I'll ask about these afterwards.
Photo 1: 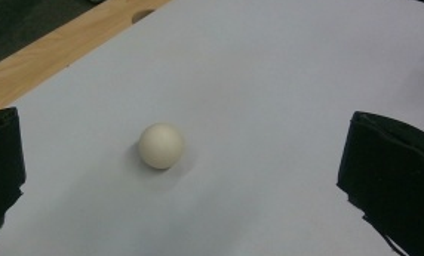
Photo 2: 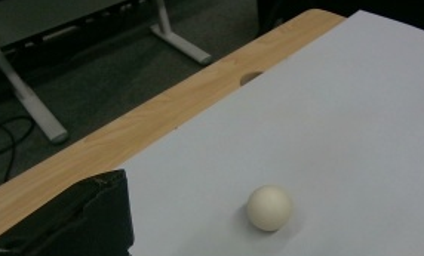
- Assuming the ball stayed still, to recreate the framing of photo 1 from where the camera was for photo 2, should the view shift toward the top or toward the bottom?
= toward the bottom
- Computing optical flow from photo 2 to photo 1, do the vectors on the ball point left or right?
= left
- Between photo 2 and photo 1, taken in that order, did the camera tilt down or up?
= down
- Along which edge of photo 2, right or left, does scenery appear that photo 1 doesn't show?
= left
